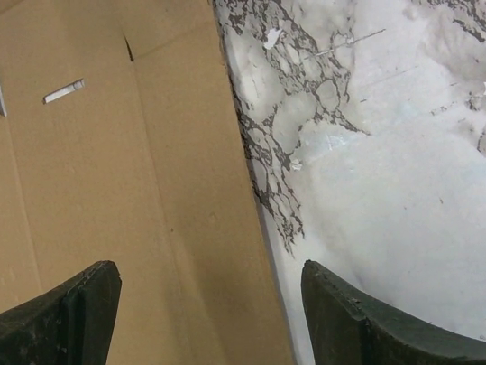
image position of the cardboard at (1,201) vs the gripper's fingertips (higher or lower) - higher
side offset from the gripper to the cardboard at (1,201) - left by 128 mm
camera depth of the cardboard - 235 mm
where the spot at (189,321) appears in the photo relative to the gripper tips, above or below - below
